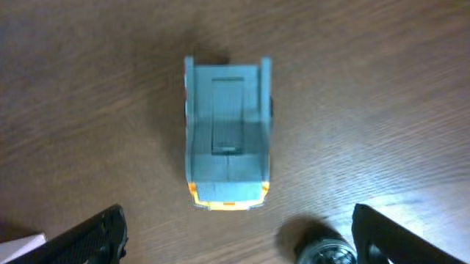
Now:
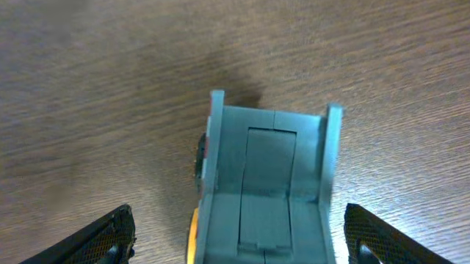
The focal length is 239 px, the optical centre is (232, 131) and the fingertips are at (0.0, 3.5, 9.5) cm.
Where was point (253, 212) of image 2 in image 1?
[220, 131]
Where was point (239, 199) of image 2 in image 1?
[211, 125]
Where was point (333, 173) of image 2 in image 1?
[267, 104]
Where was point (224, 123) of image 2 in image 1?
[195, 78]
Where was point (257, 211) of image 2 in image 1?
[222, 131]
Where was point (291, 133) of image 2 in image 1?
[240, 80]
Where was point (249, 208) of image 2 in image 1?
[217, 129]
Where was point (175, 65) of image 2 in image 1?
[161, 44]
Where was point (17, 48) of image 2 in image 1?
[38, 44]
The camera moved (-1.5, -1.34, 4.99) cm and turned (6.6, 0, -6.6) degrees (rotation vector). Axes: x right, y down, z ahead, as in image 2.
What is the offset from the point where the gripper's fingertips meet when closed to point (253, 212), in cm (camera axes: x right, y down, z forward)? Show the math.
Match in image 1: (220, 131)
Lens distortion: small
Corrected for the turn = (220, 131) rotated by (-6.6, 0, 6.6) degrees = (218, 157)
Shift in y = 157 - 212 = -55 px
Pixels from centre = 157 - 131 = 26 px
Depth = (focal length * move down - pixels from centre * move ahead) / shift = (239 * (-1.34) - 26 * 4.99) / (-55) = (-320.26 - 129.74) / (-55) = -450 / (-55) = 8.2 cm
Right of the camera = (x - centre x) * depth / focal length = (253 - 232) * 8.2 / 239 = 0.7 cm
Down from the camera = (y - centre y) * depth / focal length = (212 - 131) * 8.2 / 239 = 2.8 cm
Offset = (right, down, depth) - fingertips = (0.7, 2.8, 8.2) - (0.0, 3.5, 9.5) = (0.7, -0.7, -1.3) cm
Would closing now pinch that exact spot? maybe
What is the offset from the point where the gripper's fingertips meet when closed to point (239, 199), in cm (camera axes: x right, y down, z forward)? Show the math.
Match in image 1: (211, 125)
Lens distortion: small
Corrected for the turn = (211, 125) rotated by (-6.6, 0, 6.6) degrees = (210, 150)
Shift in y = 150 - 199 = -49 px
Pixels from centre = 150 - 131 = 19 px
Depth = (focal length * move down - pixels from centre * move ahead) / shift = (239 * (-1.34) - 19 * 4.99) / (-49) = (-320.26 - 94.81) / (-49) = -415.07 / (-49) = 8.5 cm
Right of the camera = (x - centre x) * depth / focal length = (239 - 232) * 8.5 / 239 = 0.2 cm
Down from the camera = (y - centre y) * depth / focal length = (199 - 131) * 8.5 / 239 = 2.4 cm
Offset = (right, down, depth) - fingertips = (0.2, 2.4, 8.5) - (0.0, 3.5, 9.5) = (0.2, -1.1, -1.0) cm
Would closing now pinch that exact spot? maybe
